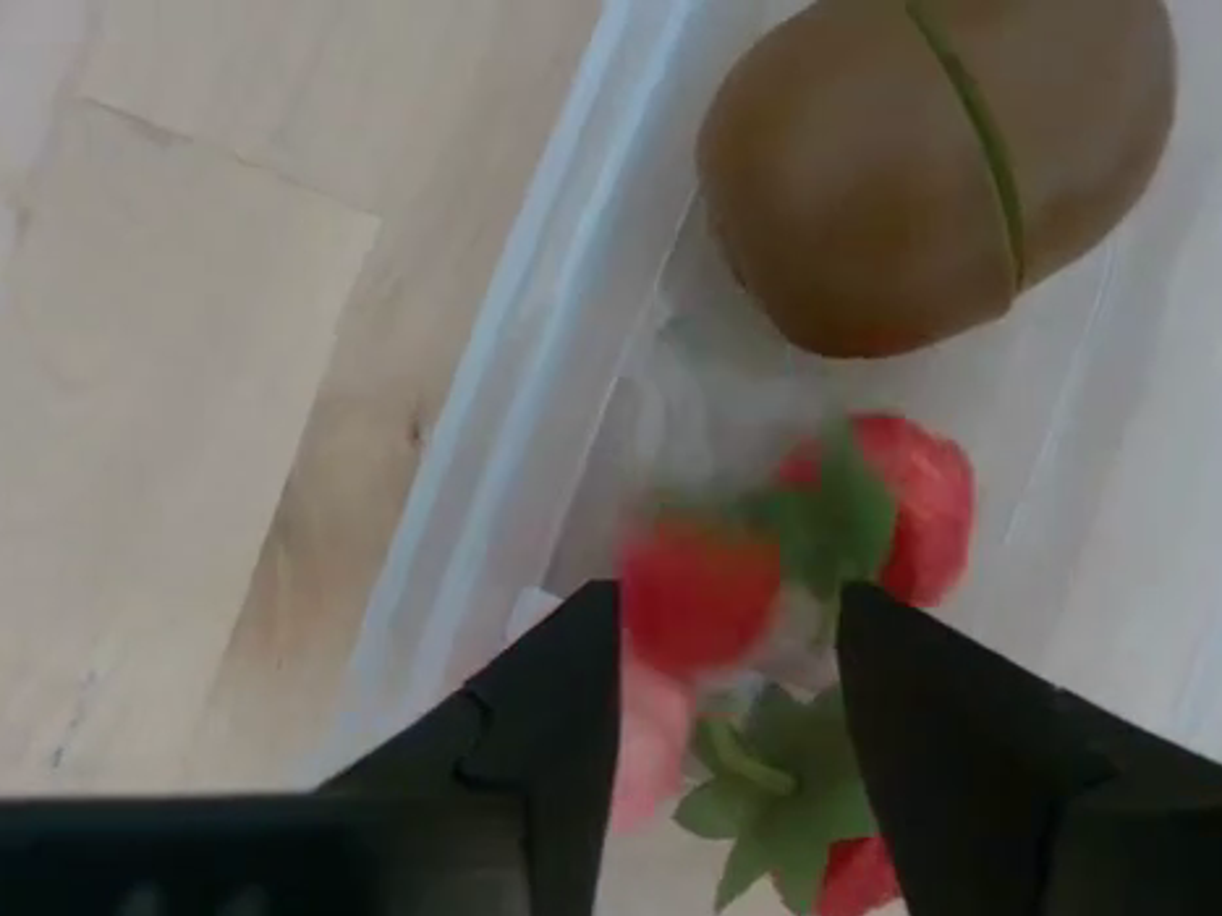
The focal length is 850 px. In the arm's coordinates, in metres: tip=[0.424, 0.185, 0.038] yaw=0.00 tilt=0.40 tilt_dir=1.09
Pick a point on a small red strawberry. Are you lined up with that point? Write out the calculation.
Small red strawberry: pixel (699, 595)
Spot straight below the gripper: (719, 616)
Error right in the picture ≈ -0.002 m
Error up in the picture ≈ 0.003 m
Picture right, in the arm's axes = (cos(yaw), sin(yaw)) = (cos(0.00), sin(0.00)) = (1.000, 0.000)
Picture up, in the arm's axes = (-sin(yaw), cos(yaw)) = (0.000, 1.000)
Move = error right · picture right + error up · picture up = -0.002 · (1.000, 0.000) + 0.003 · (0.000, 1.000) = (-0.002, 0.003) m
Goal = tip + move = (0.424, 0.185) + (-0.002, 0.003) = (0.422, 0.188) m
Length of the move = √((-0.002)² + 0.003²) = 0.004 m
Lined up (within 0.02 m)? 0.004 < 0.02, so yes
